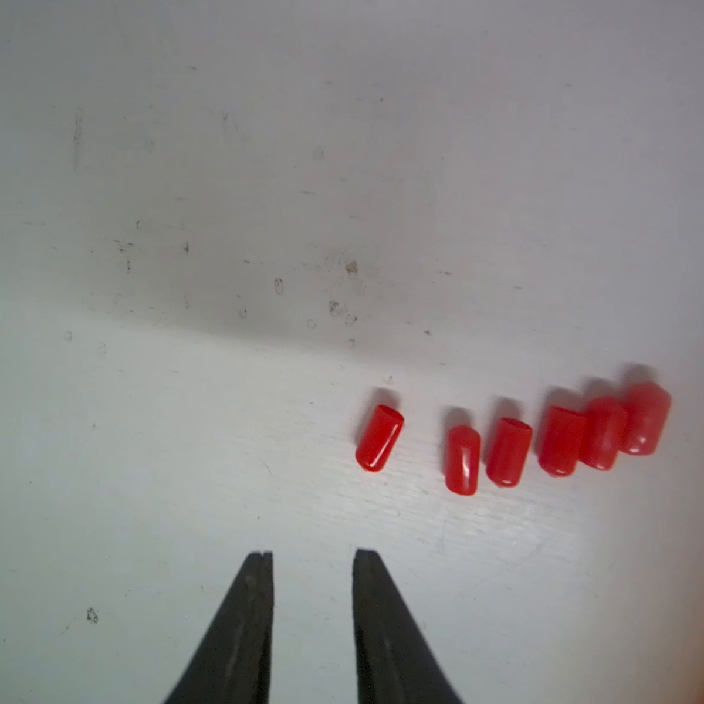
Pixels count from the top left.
From the fingertips, how far forward (along the gripper axis) is the sleeves? Measure in cm. Round it.
5cm
side-to-side offset of the sleeves from fingertips
Measure in cm. Round it.
right by 7cm
